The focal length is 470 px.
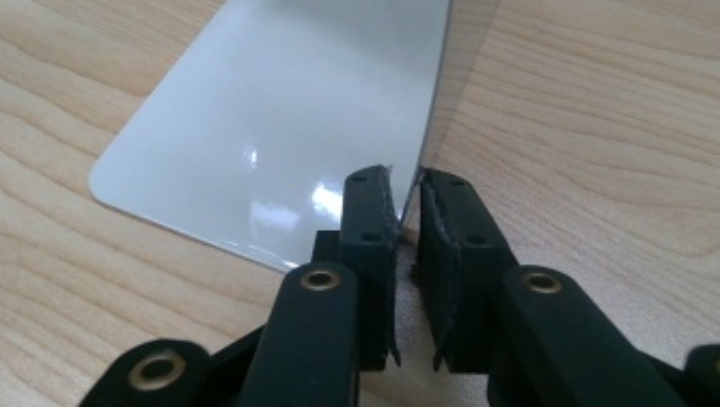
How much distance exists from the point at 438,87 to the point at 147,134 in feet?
0.280

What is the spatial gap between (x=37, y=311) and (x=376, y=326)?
8.5cm

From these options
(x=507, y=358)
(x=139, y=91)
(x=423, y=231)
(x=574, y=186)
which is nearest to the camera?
(x=507, y=358)

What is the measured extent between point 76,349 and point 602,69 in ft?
0.520

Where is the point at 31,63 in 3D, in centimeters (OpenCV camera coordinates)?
(-10.7, -4.6, 15.2)

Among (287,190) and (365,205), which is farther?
(287,190)

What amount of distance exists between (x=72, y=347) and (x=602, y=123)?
0.145m

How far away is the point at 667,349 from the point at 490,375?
51mm

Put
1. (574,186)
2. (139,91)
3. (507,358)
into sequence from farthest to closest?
(139,91) > (574,186) > (507,358)

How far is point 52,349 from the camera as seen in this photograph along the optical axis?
4.16 inches

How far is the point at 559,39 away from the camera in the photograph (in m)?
0.146

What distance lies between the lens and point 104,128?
5.39 inches

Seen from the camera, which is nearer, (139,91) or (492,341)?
(492,341)

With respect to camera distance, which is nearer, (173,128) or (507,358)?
(507,358)

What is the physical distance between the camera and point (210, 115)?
0.136 meters

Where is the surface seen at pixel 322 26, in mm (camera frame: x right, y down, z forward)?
(-12, -58, 152)

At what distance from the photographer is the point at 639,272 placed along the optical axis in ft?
0.355

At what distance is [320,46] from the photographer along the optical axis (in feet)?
0.486

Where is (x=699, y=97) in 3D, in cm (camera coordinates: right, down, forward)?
(9.8, -3.0, 13.2)

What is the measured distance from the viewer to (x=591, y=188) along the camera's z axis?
120 millimetres

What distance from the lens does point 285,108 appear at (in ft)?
0.446

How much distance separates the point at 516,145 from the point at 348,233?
70mm

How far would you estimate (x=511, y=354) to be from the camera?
0.069m
